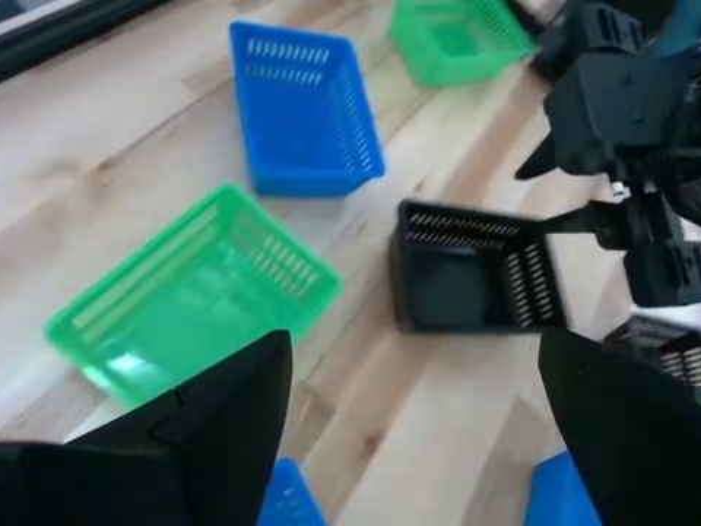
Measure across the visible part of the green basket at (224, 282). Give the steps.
Actual size ≈ 15.3 cm
Opposite edges: (100, 386), (291, 237)
Size in the image = √((291 - 100)² + (386 - 237)²) = 242 px
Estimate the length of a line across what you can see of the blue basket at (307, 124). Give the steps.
Actual size ≈ 15.8 cm
Opposite edges: (295, 29), (321, 197)
Size in the image = √((321 - 295)² + (197 - 29)²) = 170 px
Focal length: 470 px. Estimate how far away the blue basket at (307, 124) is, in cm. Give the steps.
Distance = focal length · actual size / size in the image = 470 · 15.8 / 170 = 43.7 cm
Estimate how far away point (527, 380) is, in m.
0.453
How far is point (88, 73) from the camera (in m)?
0.392
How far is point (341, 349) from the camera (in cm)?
38.8
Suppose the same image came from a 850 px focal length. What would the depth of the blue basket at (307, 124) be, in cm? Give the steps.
Distance = focal length · actual size / size in the image = 850 · 15.8 / 170 = 79.0 cm
